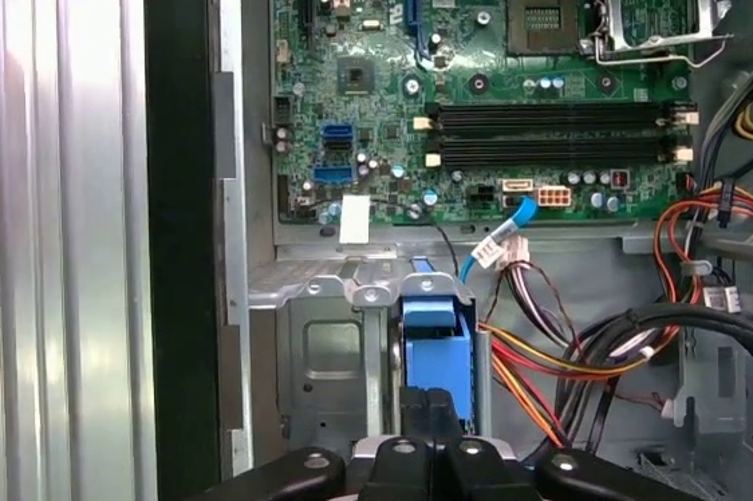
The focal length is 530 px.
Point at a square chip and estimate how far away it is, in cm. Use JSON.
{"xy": [543, 11], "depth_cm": 31.3}
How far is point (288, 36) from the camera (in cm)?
31.2
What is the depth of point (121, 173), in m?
0.329
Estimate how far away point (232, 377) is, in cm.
16.1
